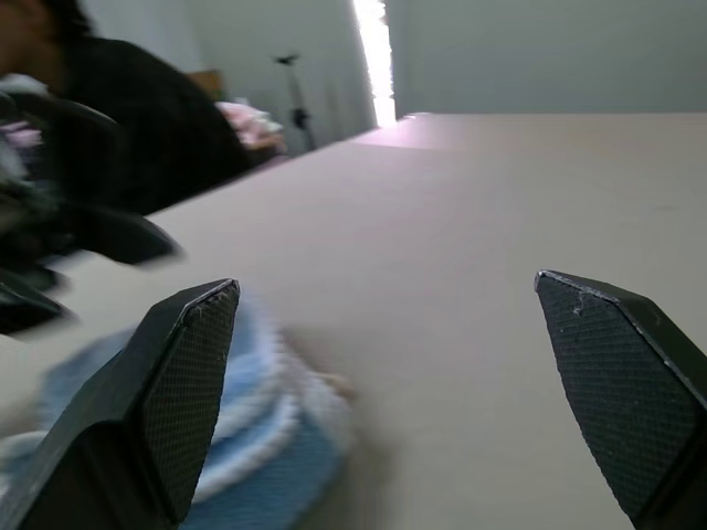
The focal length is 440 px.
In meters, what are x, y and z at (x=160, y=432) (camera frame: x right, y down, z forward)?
(-0.027, 0.024, 0.062)

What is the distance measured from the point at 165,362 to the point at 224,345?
0.029 m

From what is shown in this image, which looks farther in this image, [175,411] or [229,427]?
[229,427]

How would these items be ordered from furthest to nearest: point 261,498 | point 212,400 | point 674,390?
point 261,498, point 212,400, point 674,390

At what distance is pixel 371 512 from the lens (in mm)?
168

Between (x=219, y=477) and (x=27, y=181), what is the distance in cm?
16.6

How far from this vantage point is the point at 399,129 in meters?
0.775

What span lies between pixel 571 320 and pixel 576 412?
0.060 feet

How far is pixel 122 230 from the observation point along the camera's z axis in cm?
20.2

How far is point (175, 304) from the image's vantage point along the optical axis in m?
0.077

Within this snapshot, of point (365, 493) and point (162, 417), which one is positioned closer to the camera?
point (162, 417)

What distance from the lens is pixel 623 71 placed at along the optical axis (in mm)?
842

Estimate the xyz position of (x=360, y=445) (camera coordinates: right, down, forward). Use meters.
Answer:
(0.006, 0.082, 0.197)

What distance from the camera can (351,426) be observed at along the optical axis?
0.207 m

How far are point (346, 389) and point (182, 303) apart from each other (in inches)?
6.50

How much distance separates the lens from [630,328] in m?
0.069

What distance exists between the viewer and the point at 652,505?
0.210 ft

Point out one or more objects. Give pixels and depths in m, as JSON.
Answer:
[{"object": "towel", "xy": [259, 441], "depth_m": 0.162}]
